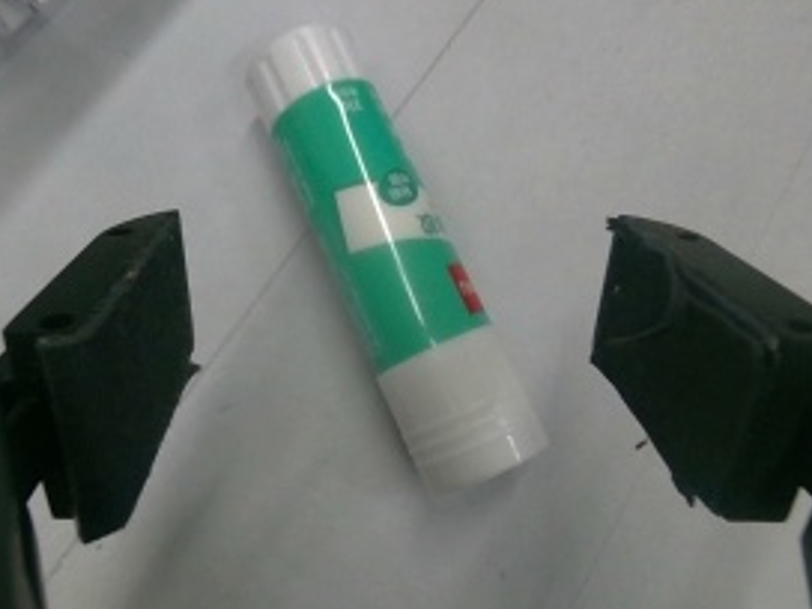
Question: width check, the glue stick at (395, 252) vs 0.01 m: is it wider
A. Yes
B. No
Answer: A

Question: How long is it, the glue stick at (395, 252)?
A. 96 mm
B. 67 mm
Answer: A

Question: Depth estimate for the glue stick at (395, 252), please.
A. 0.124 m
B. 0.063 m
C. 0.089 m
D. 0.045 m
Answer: A

